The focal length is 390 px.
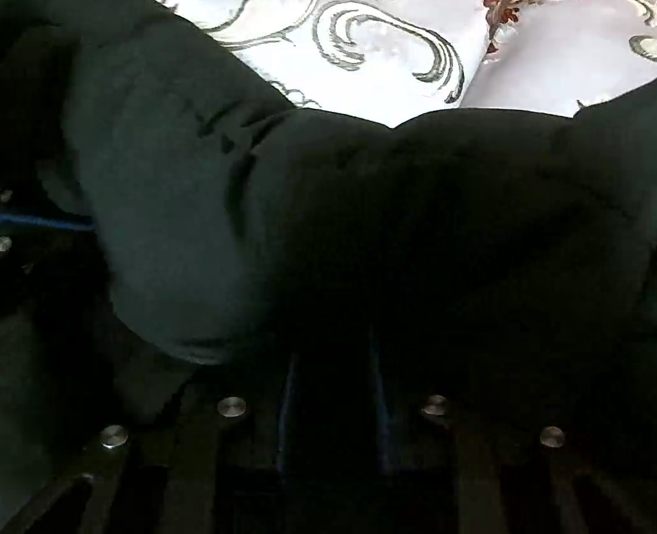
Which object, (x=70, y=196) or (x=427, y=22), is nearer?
(x=70, y=196)

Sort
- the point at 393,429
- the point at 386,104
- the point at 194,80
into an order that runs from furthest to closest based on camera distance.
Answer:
the point at 386,104 → the point at 194,80 → the point at 393,429

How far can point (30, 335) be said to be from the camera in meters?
0.110

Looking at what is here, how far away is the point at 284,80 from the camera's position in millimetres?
188

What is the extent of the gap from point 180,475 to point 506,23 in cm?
27.2

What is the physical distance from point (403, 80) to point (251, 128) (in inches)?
3.62

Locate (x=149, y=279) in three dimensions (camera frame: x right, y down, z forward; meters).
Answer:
(-0.072, 0.006, 0.145)

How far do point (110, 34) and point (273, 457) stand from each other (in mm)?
195

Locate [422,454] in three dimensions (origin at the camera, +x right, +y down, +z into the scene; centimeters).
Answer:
(2.0, 4.1, 7.6)

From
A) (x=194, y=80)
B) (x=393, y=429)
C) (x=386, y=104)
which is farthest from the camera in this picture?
(x=386, y=104)

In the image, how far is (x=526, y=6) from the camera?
0.188 metres

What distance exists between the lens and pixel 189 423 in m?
0.082

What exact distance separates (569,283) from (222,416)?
124 millimetres

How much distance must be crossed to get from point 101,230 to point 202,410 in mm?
102

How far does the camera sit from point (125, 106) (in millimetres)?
143

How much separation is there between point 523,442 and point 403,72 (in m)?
0.186

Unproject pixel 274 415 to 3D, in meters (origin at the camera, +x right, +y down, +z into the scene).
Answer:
(-0.013, 0.035, 0.088)

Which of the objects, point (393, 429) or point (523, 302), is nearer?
point (393, 429)

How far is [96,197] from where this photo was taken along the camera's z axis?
147mm

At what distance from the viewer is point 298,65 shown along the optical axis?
0.188m

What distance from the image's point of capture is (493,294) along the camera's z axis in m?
0.135

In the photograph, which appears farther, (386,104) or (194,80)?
(386,104)

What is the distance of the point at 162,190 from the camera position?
14.3cm
